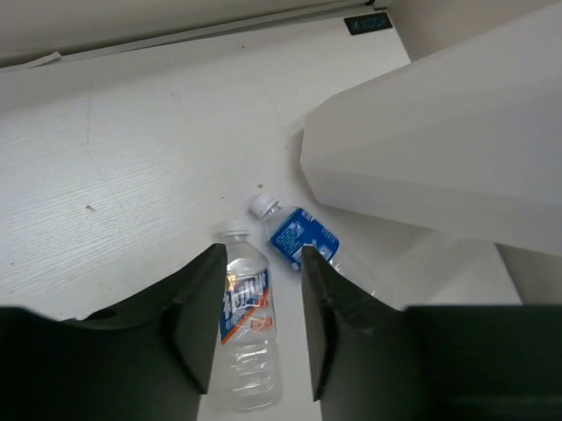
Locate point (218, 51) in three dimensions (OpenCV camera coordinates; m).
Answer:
(-0.076, -0.221, 0.465)

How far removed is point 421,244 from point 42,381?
58.0 centimetres

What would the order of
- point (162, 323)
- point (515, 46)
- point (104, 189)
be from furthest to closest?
point (104, 189)
point (515, 46)
point (162, 323)

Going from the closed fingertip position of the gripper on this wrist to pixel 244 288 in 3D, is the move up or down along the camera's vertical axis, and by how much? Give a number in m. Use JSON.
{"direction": "down", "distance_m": 0.063}

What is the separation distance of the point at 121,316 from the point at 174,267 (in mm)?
338

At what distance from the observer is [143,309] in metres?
0.078

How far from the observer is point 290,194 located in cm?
47.4

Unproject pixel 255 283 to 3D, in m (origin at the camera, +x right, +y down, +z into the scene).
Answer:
(-0.021, 0.075, 0.370)

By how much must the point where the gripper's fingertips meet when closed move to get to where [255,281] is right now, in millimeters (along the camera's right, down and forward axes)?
(-15, 56, 221)

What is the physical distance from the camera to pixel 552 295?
0.600m

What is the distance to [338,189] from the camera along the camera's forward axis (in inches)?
16.46

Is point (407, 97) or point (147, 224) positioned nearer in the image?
point (407, 97)

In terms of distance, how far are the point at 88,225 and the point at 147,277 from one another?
0.275ft

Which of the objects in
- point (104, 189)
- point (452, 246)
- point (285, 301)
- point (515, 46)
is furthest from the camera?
point (452, 246)

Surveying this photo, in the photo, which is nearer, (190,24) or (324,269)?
(324,269)

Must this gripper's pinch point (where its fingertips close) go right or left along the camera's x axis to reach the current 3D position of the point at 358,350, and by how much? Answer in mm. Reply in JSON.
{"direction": "right", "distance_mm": 17}

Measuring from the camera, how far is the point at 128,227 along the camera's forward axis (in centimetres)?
38.5

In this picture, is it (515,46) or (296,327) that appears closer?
(515,46)

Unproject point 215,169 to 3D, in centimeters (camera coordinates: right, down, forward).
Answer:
(-7.4, -5.6, 43.7)

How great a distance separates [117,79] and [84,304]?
259mm

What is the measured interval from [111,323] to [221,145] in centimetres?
39.8

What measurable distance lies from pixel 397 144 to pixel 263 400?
1.078 ft

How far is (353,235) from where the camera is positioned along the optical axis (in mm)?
506

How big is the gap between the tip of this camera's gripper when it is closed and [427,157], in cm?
20.8

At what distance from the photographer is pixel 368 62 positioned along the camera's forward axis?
578 millimetres

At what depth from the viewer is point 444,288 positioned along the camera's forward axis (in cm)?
55.9

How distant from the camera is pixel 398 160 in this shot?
318mm
